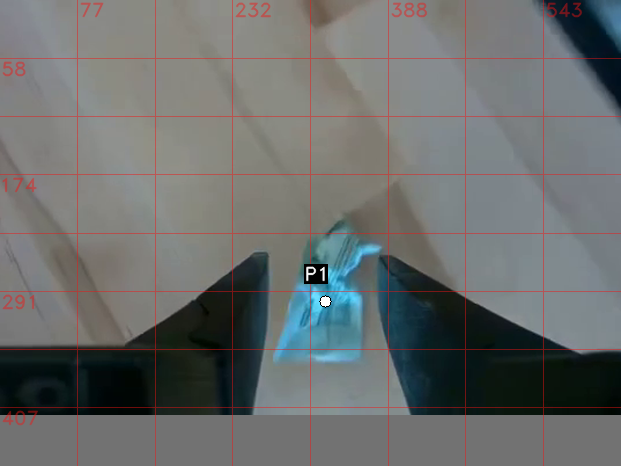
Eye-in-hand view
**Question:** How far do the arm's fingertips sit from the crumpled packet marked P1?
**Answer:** About 31 millimeters

